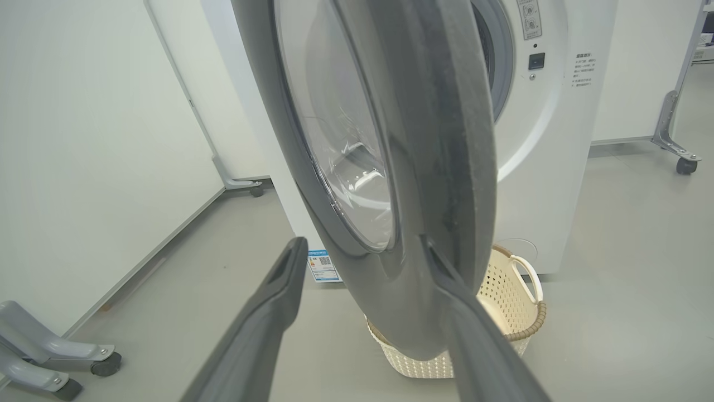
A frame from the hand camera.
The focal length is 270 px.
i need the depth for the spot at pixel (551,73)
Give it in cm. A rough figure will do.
about 39 centimeters
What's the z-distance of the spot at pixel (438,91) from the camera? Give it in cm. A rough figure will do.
about 8 centimeters
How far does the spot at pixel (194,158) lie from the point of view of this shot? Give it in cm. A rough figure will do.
about 116 centimeters
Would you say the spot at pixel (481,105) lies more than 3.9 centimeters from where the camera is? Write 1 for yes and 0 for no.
1
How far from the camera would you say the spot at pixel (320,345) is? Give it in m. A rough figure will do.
about 0.59 meters
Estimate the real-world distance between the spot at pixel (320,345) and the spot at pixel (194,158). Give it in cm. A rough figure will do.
about 99 centimeters
